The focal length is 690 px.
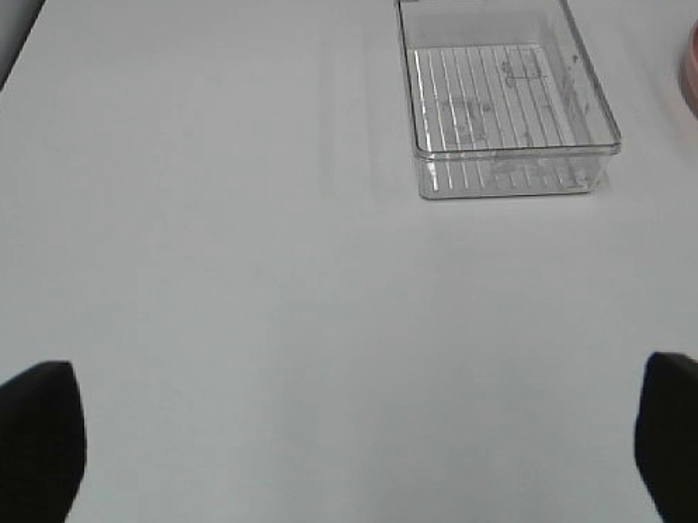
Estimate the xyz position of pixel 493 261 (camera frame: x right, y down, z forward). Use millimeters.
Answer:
(93, 0, 445)

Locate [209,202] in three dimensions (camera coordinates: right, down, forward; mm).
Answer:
(-96, -41, 481)

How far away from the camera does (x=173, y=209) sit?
0.478 meters

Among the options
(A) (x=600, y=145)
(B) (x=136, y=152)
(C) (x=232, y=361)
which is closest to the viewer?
(C) (x=232, y=361)

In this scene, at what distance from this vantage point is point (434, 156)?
0.451 m

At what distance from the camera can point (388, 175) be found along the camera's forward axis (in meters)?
0.494

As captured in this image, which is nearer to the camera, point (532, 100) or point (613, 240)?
point (613, 240)

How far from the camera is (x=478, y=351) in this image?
1.333 feet

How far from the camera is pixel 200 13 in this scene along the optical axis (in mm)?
619

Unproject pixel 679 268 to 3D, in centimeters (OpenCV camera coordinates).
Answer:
(20.9, 0.4, 43.9)

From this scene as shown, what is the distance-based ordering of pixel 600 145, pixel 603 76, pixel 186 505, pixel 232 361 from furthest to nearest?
pixel 603 76, pixel 600 145, pixel 232 361, pixel 186 505

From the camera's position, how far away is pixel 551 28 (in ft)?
1.820

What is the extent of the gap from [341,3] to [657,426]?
57.7cm

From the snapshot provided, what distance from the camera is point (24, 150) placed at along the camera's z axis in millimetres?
515

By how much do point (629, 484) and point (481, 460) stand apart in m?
0.075

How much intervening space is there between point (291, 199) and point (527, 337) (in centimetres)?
18.4

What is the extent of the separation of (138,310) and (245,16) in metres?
0.315

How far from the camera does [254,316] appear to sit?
0.424 meters

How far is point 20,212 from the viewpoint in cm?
47.9

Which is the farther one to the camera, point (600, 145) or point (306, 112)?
point (306, 112)

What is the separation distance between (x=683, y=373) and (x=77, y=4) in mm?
652

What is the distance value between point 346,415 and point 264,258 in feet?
0.398

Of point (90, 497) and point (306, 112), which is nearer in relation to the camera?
point (90, 497)
